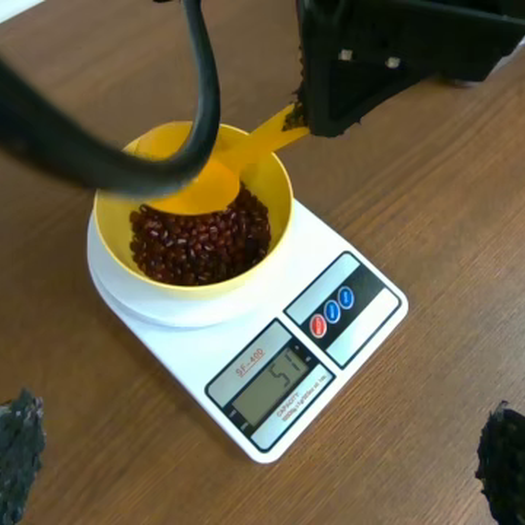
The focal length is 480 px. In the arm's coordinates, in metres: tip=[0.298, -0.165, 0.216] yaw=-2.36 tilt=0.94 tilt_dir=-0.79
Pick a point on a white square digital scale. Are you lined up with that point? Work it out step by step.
White square digital scale: pixel (263, 349)
Where the gripper would land if lowered vertically: (267, 483)
Offset right in the image ≈ -0.003 m
Offset up in the image ≈ 0.079 m
Image right, in the arm's axes = (cos(yaw), sin(yaw)) = (cos(-2.36), sin(-2.36)) = (-0.710, -0.704)
Image up, in the arm's axes = (-sin(yaw), cos(yaw)) = (0.704, -0.710)
Move = offset right × image right + offset up × image up = -0.003 × (-0.710, -0.704) + 0.079 × (0.704, -0.710) = (0.058, -0.054) m
Goal = tip + move = (0.298, -0.165) + (0.058, -0.054) = (0.356, -0.219) m
Length of the move = √(0.058² + (-0.054)²) = 0.079 m
Lined up (within 0.02 m)? 0.079 ≥ 0.02, so no
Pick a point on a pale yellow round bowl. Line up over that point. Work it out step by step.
Pale yellow round bowl: pixel (266, 181)
Where the gripper would land if lowered vertically: (267, 483)
Offset right in the image ≈ -0.001 m
Offset up in the image ≈ 0.179 m
Image right, in the arm's axes = (cos(yaw), sin(yaw)) = (cos(-2.36), sin(-2.36)) = (-0.710, -0.704)
Image up, in the arm's axes = (-sin(yaw), cos(yaw)) = (0.704, -0.710)
Move = offset right × image right + offset up × image up = -0.001 × (-0.710, -0.704) + 0.179 × (0.704, -0.710) = (0.127, -0.126) m
Goal = tip + move = (0.298, -0.165) + (0.127, -0.126) = (0.425, -0.291) m
Length of the move = √(0.127² + (-0.126)²) = 0.179 m
Lined up before the move (within 0.02 m)? 0.179 ≥ 0.02, so no
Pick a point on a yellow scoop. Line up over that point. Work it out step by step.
Yellow scoop: pixel (212, 191)
Where the gripper would land if lowered vertically: (267, 483)
Offset right in the image ≈ -0.035 m
Offset up in the image ≈ 0.163 m
Image right, in the arm's axes = (cos(yaw), sin(yaw)) = (cos(-2.36), sin(-2.36)) = (-0.710, -0.704)
Image up, in the arm's axes = (-sin(yaw), cos(yaw)) = (0.704, -0.710)
Move = offset right × image right + offset up × image up = -0.035 × (-0.710, -0.704) + 0.163 × (0.704, -0.710) = (0.140, -0.091) m
Goal = tip + move = (0.298, -0.165) + (0.140, -0.091) = (0.438, -0.256) m
Length of the move = √(0.140² + (-0.091)²) = 0.167 m
Lined up before the move (within 0.02 m)? 0.167 ≥ 0.02, so no
